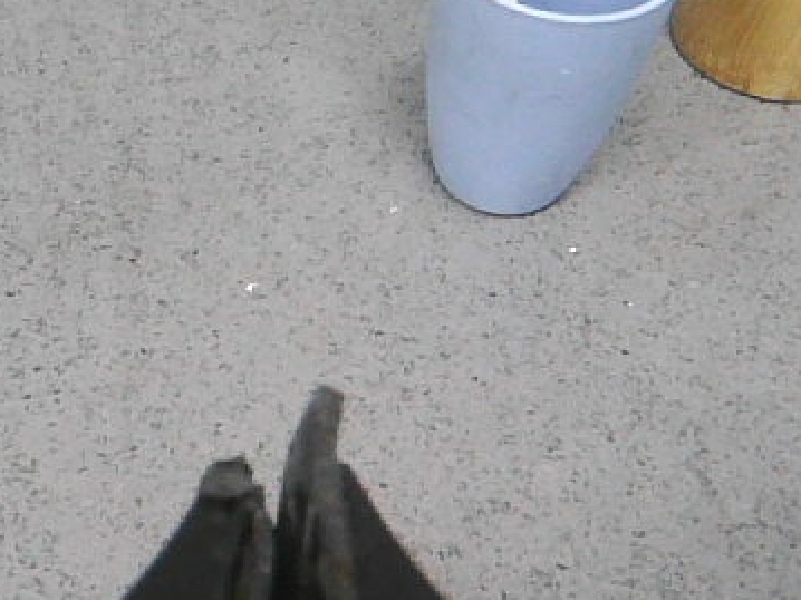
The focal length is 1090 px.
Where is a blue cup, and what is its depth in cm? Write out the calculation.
Position in the image: (529, 79)
Edge pixels: (431, 31), (648, 54)
Apparent size = √((648 - 431)² + (54 - 31)²) = 218 px
Actual size ≈ 6.9 cm
Depth = focal length × actual size / apparent size = 1090 × 6.9 / 218 = 34.5 cm
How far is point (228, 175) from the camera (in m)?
0.426
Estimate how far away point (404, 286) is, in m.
0.396
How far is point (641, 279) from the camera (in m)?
0.400
